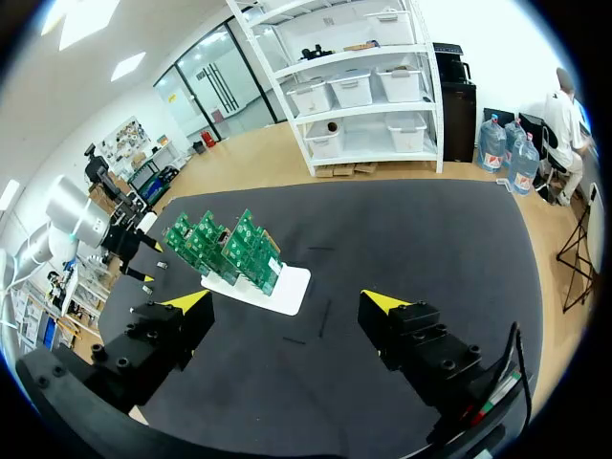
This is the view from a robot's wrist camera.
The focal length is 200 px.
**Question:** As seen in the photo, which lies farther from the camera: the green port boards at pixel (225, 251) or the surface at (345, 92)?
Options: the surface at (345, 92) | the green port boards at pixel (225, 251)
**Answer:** the surface at (345, 92)

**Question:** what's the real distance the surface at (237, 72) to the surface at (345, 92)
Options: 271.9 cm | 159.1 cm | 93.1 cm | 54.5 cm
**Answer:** 271.9 cm

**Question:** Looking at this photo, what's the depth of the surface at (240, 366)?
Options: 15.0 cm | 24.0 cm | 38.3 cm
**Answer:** 24.0 cm

